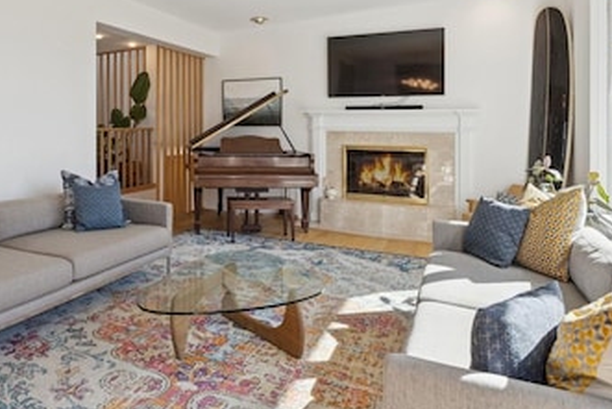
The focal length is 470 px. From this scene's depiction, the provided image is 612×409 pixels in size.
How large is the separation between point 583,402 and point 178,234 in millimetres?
4452

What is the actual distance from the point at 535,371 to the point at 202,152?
4.32 meters

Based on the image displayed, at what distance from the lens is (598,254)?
2534 mm

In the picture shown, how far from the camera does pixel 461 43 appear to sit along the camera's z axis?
203 inches

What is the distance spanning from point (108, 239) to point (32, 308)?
72 centimetres

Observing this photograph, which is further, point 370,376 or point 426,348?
point 370,376

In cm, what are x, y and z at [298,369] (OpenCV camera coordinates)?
(-7, 80, 252)

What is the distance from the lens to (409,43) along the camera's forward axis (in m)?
5.30

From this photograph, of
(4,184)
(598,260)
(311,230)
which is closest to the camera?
(598,260)

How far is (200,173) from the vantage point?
5.15m

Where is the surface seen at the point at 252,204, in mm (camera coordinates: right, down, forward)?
(-626, -23, 5144)

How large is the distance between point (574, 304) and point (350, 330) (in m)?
1.13

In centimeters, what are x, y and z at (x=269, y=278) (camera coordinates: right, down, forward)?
(-25, 42, 291)

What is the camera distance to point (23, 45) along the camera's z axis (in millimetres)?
3221

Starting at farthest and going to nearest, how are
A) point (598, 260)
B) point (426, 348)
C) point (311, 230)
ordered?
point (311, 230), point (598, 260), point (426, 348)

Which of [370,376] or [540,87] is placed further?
[540,87]

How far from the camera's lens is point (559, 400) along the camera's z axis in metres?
1.34

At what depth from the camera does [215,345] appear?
8.84 ft

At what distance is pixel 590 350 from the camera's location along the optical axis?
1.42 m

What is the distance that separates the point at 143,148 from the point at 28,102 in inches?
97.9

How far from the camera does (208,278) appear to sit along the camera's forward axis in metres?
2.85

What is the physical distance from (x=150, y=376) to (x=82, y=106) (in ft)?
8.67
